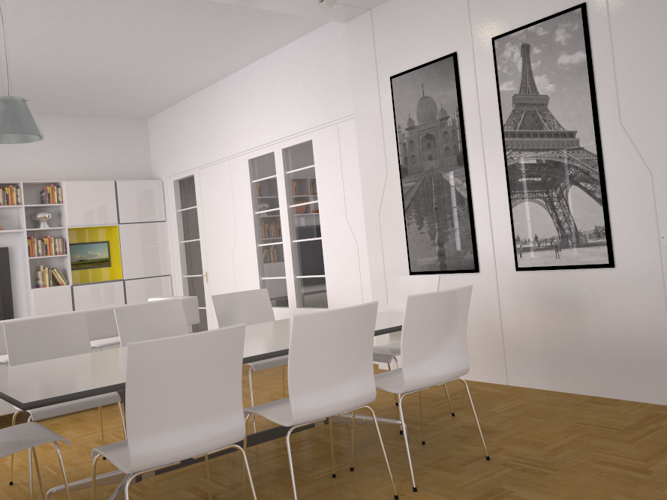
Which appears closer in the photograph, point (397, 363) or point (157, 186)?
point (397, 363)

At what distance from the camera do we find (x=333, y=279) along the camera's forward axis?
7.06 metres

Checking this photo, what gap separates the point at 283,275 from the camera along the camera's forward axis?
310 inches

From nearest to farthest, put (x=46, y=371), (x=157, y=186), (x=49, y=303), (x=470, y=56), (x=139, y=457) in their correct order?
(x=139, y=457) → (x=46, y=371) → (x=470, y=56) → (x=49, y=303) → (x=157, y=186)

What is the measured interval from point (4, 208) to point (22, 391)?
7092mm

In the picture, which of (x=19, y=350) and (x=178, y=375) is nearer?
(x=178, y=375)

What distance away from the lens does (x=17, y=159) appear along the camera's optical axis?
30.7ft

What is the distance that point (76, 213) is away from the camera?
944cm

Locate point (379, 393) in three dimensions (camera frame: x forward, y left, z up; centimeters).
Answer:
(532, -36, -114)

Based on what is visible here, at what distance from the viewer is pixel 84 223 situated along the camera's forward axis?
31.1ft

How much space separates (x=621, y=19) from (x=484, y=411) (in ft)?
8.88

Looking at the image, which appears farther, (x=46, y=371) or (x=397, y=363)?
(x=397, y=363)

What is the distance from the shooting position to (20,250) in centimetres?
925

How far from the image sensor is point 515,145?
489 cm

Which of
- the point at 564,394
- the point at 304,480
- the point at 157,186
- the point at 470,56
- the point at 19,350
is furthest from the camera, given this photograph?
the point at 157,186

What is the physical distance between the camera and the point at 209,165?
900cm

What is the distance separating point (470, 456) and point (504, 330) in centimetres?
170

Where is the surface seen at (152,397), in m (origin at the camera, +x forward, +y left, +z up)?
(2.44, 0.66, -0.53)

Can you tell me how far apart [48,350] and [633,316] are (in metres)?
3.68

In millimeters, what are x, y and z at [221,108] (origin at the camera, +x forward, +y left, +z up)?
(8660, 1464, 1857)

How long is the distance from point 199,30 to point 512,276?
13.0ft

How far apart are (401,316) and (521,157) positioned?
64.2 inches

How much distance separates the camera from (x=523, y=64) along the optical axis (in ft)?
15.7
